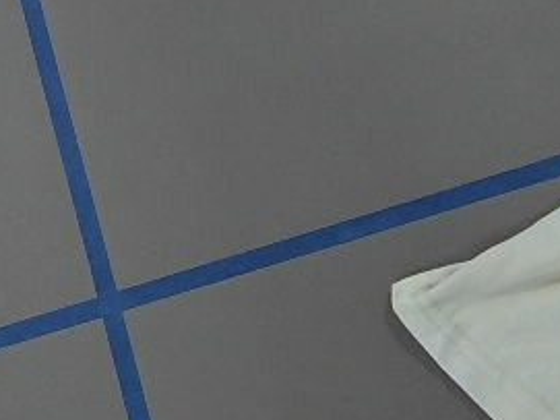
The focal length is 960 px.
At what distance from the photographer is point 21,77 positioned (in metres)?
0.481

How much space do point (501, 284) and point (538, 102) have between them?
91mm

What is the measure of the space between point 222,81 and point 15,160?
0.363 ft

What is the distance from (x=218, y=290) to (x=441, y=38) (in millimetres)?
165

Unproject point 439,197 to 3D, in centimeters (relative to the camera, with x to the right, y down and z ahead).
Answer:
(7.5, -0.6, 46.2)

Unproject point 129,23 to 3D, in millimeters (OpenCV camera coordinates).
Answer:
(-77, -95, 484)

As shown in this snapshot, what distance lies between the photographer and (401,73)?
47.3 centimetres

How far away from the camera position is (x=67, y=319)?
18.09 inches

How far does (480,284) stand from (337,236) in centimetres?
6.8

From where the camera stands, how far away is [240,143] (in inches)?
18.52

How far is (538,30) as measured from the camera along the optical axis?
18.64 inches

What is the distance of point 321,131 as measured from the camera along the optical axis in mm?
470

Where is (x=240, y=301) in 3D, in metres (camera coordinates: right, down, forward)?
(-0.019, 0.043, 0.458)

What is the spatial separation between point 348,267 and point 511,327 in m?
0.078

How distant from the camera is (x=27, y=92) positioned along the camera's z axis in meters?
0.479

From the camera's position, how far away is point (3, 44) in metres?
0.484

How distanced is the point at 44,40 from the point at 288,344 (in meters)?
0.197

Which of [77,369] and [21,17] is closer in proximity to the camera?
[77,369]

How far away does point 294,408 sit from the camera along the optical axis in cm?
44.9
